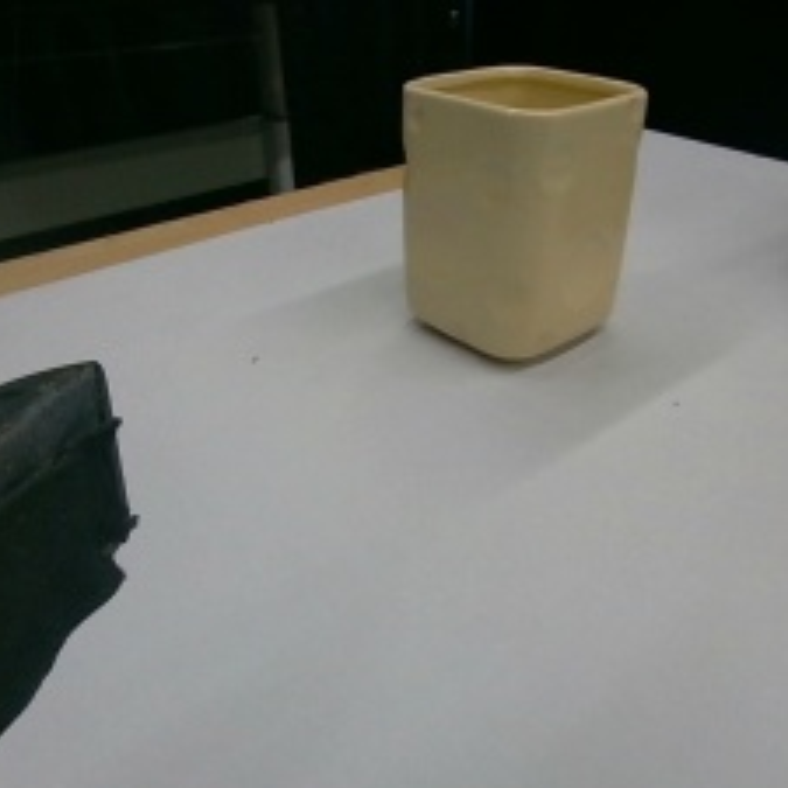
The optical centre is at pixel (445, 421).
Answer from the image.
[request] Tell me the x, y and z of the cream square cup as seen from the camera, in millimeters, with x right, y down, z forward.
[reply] (28, -107, 281)
